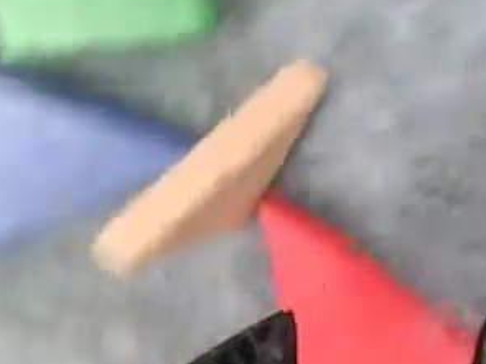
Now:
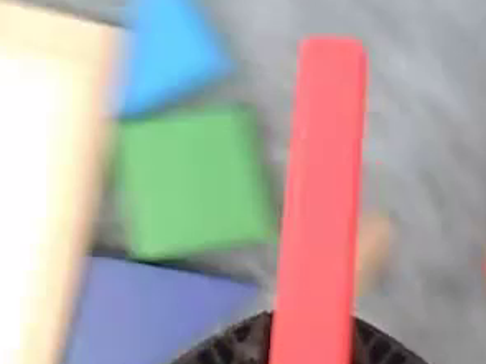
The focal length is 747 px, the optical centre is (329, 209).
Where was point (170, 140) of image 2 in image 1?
out of view
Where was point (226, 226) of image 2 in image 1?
[133, 25]
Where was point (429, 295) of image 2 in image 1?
[452, 169]
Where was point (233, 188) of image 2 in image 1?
out of view
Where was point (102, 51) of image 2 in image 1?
out of view
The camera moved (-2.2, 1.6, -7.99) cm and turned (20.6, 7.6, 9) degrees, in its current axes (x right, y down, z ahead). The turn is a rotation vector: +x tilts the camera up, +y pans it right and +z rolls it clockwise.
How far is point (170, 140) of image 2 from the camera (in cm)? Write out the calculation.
Same point in image 1: out of view, so can't triangulate
Depth by eye ≈ 19.7 cm
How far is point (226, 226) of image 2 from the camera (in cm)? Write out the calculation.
Same point in image 1: (133, 25)
Lens distortion: small
Corrected for the turn = (133, 25) rotated by (-20.6, -7.6, -9) degrees = (20, 337)
Parallax in x = 20 − 226 = -206 px
Pixels from centre = 20 − 329 = -309 px
Depth = (focal length × move right − pixels from centre × move ahead) / parallax = (747 × (-2.2) − (-309) × (-7.99)) / (-206) = (-1643.4 − 2468.91) / (-206) = -4112.31 / (-206) = 20.0 cm
